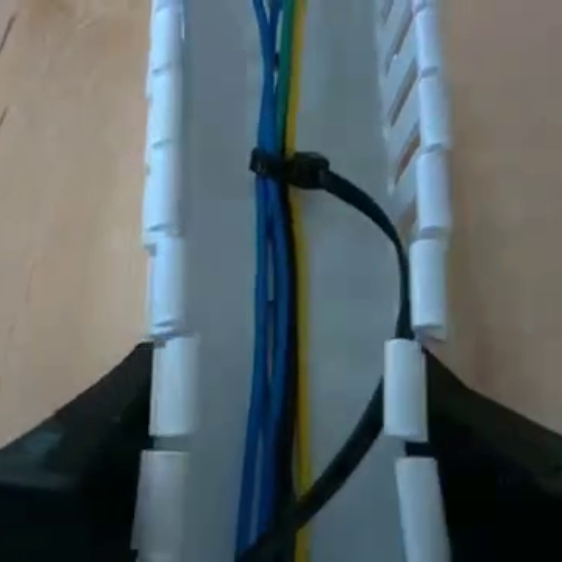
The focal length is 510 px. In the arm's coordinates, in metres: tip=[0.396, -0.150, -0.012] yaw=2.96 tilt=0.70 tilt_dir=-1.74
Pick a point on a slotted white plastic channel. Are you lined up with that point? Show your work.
Slotted white plastic channel: at (372, 114)
Where the gripper would land if lowered vertically: (273, 373)
Offset right in the image: about 0.026 m
Offset up in the image: about 0.063 m
Image right, in the arm's axes = (cos(yaw), sin(yaw)) = (cos(2.96), sin(2.96)) = (-0.984, 0.181)
Image up, in the arm's axes = (-sin(yaw), cos(yaw)) = (-0.181, -0.984)
Move = offset right * image right + offset up * image up = 0.026 * (-0.984, 0.181) + 0.063 * (-0.181, -0.984) = (-0.037, -0.057) m
New position = tip + move = (0.396, -0.150) + (-0.037, -0.057) = (0.359, -0.207) m
Distance to move = sqrt((-0.037)^2 + (-0.057)^2) = 0.068 m
Lined up (within 0.02 m)? 0.068 >= 0.02, so no
